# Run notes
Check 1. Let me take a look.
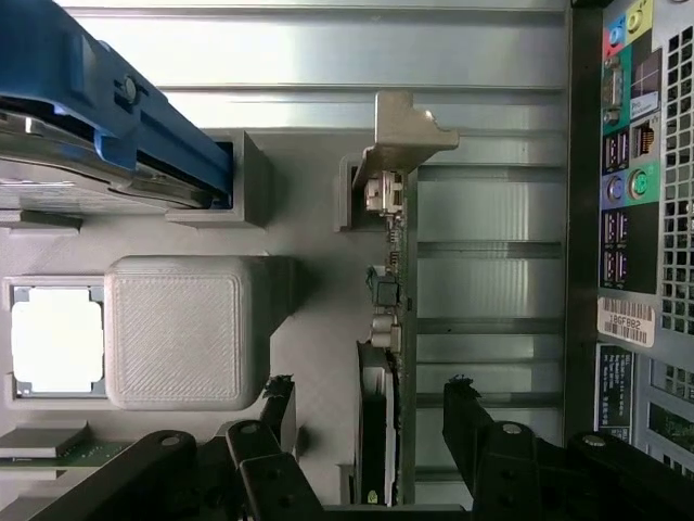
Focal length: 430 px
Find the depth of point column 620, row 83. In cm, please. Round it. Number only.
19
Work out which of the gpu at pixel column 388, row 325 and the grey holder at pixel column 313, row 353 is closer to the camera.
gpu
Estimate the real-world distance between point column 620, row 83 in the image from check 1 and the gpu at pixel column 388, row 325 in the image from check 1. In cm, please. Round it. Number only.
15
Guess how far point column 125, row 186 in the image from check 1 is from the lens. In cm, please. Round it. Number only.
12
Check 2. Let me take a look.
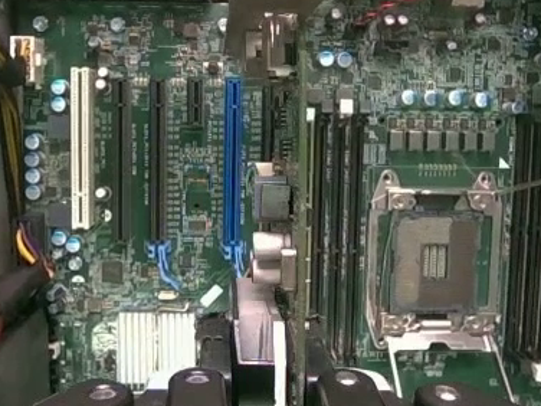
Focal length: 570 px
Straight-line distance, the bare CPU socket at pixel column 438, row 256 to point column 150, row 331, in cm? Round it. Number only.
17
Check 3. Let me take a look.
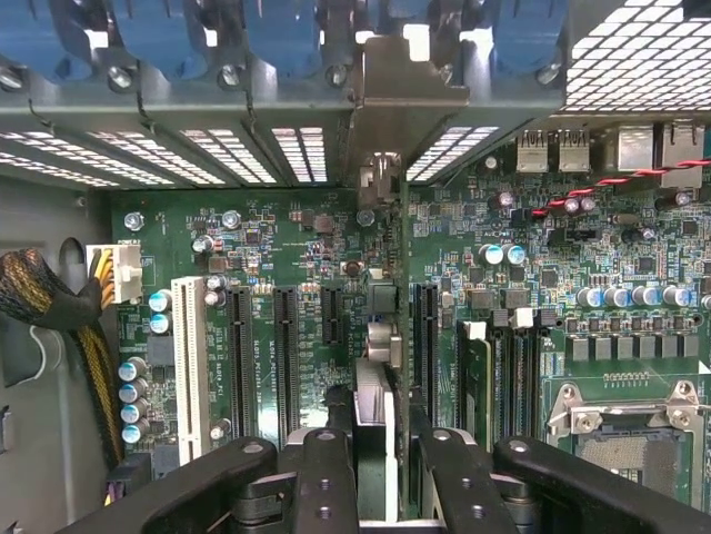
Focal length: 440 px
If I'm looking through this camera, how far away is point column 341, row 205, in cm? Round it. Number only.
19
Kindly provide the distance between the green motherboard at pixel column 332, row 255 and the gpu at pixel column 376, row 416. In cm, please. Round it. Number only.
9
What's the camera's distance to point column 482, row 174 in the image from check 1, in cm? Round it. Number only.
22
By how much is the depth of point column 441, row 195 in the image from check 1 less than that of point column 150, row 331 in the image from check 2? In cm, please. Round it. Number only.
10
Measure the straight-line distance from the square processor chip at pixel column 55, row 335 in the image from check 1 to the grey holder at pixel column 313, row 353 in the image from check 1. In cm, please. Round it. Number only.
12
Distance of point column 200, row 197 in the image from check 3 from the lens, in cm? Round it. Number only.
19
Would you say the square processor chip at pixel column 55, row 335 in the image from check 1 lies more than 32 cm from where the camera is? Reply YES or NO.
NO.
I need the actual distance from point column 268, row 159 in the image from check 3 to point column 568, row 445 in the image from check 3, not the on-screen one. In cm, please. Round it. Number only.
18
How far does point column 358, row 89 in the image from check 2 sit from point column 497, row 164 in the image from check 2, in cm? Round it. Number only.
9
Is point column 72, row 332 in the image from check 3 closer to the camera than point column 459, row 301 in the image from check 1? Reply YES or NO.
YES.
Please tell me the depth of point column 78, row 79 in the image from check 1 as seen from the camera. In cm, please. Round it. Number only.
7
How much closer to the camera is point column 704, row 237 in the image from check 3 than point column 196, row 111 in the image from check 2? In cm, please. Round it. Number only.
10
